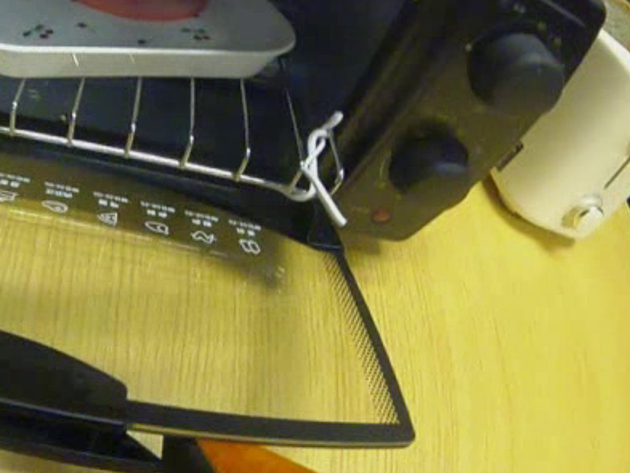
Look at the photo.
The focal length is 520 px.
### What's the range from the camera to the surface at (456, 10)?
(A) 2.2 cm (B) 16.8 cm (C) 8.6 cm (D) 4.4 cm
B

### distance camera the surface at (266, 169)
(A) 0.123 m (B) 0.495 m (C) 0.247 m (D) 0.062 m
C

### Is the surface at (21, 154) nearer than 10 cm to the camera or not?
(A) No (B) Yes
A

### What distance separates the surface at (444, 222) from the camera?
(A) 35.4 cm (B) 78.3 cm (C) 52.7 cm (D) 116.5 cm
A

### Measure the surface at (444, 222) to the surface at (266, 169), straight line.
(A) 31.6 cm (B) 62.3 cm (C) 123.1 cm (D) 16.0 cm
D

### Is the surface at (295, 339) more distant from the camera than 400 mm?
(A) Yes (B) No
B

